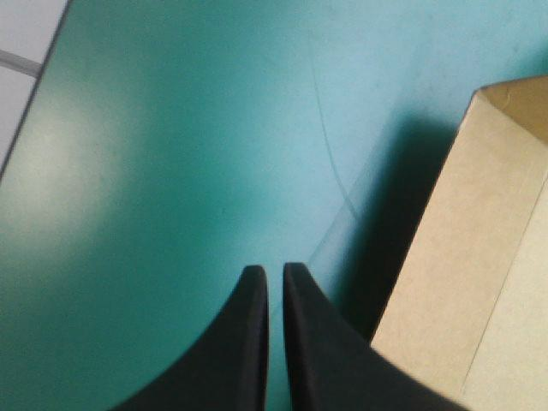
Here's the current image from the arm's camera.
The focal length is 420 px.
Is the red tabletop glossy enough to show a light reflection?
The tabletop is teal green rather than red, and it does show a soft light reflection on the left.
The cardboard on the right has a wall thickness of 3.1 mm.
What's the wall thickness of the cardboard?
The cardboard's wall thickness is 3.1 mm.
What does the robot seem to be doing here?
It seems to be moving its gripper over a table beside an open cardboard box, maybe to pick or place something.
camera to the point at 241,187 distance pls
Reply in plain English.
Looks like 0.253m.
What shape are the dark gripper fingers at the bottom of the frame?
Tapered, narrowing toward the tips
